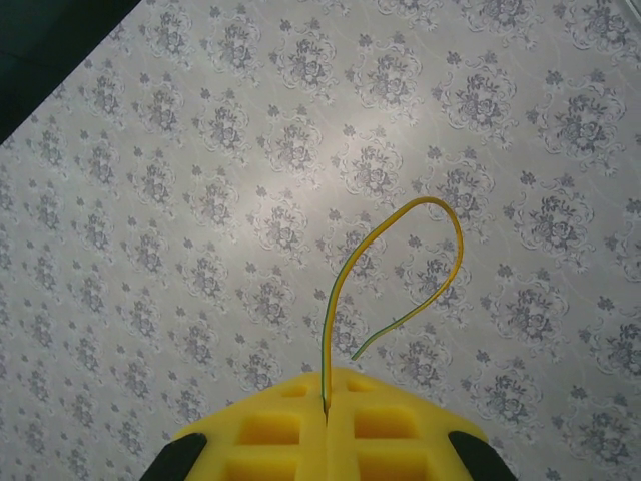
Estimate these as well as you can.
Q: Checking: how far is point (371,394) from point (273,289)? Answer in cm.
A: That's roughly 37.0 centimeters.
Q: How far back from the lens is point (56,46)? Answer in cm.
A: I'd estimate 101.6 centimeters.
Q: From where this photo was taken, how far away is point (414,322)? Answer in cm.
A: It's roughly 39.6 centimeters from the lens.
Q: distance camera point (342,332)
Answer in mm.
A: Depth: 421 millimeters.
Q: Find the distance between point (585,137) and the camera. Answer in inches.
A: Its depth is about 13.1 inches.
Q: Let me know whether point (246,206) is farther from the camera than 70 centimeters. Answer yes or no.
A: No
